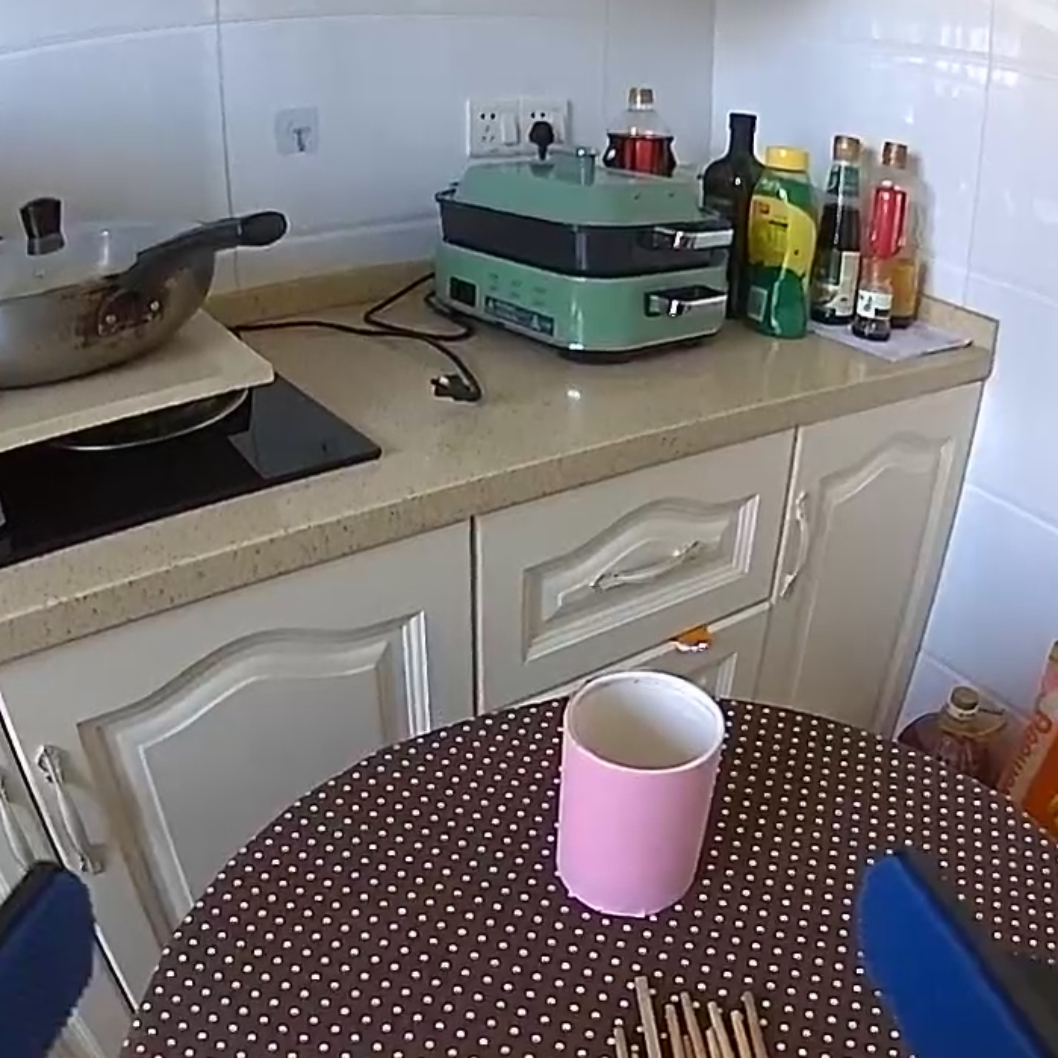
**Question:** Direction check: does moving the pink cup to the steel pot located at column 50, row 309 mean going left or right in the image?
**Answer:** left

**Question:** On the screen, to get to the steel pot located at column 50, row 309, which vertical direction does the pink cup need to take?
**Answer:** up

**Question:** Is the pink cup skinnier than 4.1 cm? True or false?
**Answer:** false

